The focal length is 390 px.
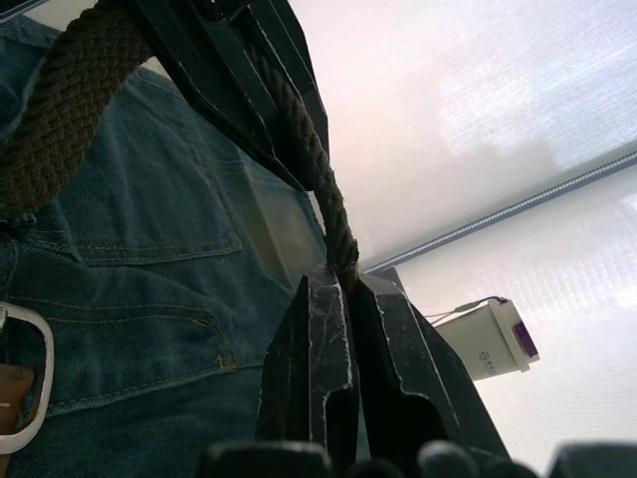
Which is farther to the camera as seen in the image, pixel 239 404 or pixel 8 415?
pixel 239 404

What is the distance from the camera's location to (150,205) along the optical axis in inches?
10.03

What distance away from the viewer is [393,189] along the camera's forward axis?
82.1 centimetres

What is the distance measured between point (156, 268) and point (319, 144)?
0.548 ft

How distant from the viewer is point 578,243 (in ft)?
2.328

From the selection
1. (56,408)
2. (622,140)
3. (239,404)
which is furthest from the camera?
(622,140)

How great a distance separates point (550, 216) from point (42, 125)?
0.813 m

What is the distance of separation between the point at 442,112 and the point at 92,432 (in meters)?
0.819

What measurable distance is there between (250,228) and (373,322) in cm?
29.4

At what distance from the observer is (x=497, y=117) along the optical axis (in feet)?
2.551

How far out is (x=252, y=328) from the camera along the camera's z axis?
11.20 inches

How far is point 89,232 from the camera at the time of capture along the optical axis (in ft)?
0.659

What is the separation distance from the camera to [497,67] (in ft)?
2.542

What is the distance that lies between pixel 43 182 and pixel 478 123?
32.22 inches

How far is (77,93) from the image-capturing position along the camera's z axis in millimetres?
104

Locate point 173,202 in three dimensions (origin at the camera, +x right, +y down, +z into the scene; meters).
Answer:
(-0.104, -0.025, 0.278)

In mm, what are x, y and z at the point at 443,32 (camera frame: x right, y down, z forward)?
(264, -439, 825)

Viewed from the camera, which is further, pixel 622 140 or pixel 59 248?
pixel 622 140

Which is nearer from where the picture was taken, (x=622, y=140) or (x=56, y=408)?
(x=56, y=408)

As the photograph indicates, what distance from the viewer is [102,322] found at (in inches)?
7.09

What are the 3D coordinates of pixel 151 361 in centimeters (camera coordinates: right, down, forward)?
(-8.4, 6.2, 19.3)

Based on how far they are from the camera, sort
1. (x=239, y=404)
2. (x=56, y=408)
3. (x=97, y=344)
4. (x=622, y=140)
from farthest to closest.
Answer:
(x=622, y=140) → (x=239, y=404) → (x=97, y=344) → (x=56, y=408)

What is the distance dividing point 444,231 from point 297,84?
0.720 meters
